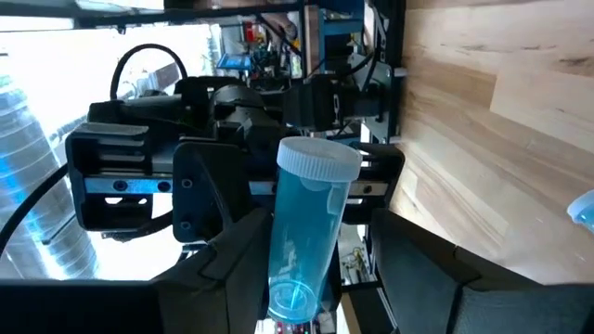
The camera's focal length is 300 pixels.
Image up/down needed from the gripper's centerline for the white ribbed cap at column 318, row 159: up
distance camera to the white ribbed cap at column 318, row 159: 8.8 centimeters
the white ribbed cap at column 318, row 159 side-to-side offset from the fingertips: 0.4 centimeters left
